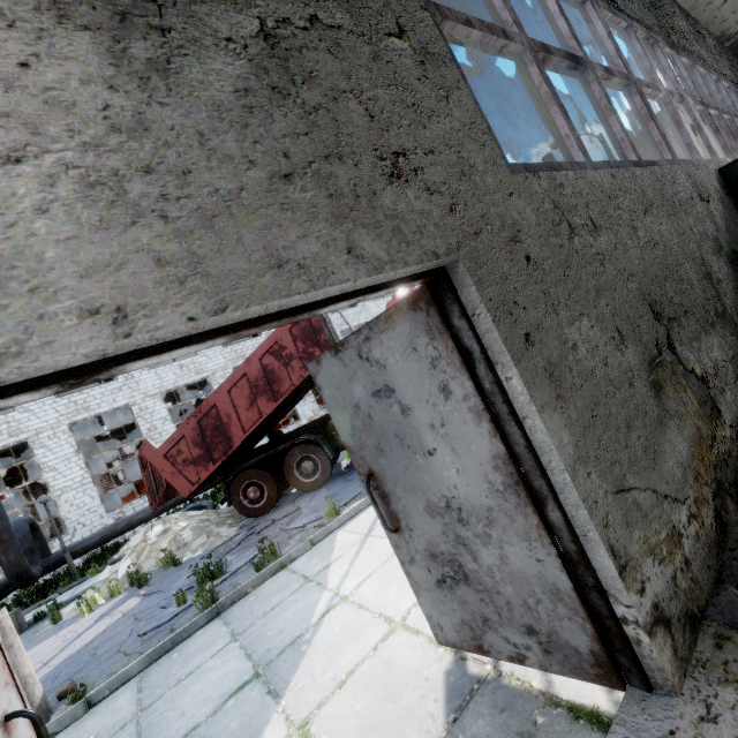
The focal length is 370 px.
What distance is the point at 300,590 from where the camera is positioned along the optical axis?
15.1ft

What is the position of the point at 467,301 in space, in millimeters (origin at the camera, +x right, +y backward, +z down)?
(472, -1767, -323)

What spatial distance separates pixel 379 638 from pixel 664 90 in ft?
25.9

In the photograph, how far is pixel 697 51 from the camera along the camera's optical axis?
8.12 metres

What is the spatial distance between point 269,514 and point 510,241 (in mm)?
9568

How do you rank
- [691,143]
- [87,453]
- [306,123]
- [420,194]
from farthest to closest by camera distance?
1. [87,453]
2. [691,143]
3. [420,194]
4. [306,123]

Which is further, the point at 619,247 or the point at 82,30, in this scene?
the point at 619,247

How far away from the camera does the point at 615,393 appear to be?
2090 millimetres

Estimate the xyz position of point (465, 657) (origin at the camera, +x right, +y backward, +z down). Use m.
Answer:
(0.65, -2.49, 1.95)

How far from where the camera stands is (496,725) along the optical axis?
6.48 ft

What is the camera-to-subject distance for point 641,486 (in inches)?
77.2

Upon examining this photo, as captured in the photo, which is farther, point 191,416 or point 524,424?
point 191,416

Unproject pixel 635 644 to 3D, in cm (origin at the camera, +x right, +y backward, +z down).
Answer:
(123, -170, 127)

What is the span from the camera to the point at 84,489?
1900 cm

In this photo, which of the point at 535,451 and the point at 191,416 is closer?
the point at 535,451

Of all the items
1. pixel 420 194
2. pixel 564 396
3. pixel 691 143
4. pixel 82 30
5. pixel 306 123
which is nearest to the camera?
pixel 82 30

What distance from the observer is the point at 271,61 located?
1.45 meters

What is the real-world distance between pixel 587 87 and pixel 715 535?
4246 mm

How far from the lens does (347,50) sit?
67.7 inches

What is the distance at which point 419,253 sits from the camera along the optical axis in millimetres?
1577

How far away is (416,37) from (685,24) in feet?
36.5

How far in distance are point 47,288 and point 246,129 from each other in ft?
2.76

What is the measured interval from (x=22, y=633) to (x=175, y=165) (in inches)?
558
